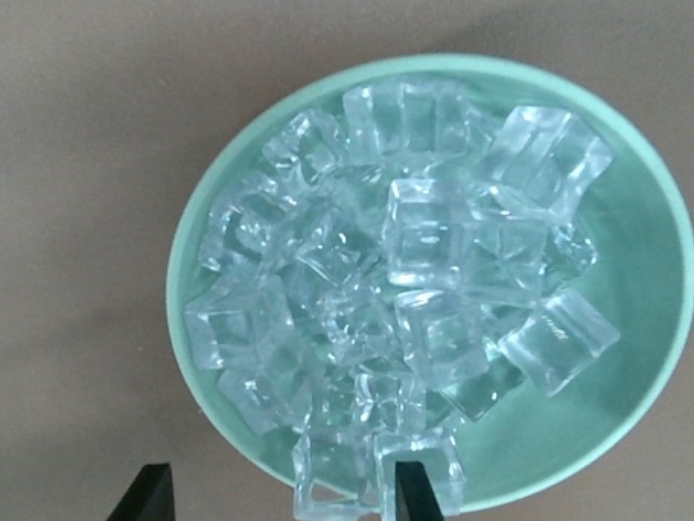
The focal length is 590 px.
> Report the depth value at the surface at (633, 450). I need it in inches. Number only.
9.1
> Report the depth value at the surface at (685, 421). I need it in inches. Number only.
8.9
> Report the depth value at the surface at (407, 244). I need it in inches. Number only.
6.6
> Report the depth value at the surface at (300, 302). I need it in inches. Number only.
6.9
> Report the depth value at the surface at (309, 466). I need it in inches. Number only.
7.1
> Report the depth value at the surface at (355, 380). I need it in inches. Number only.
7.2
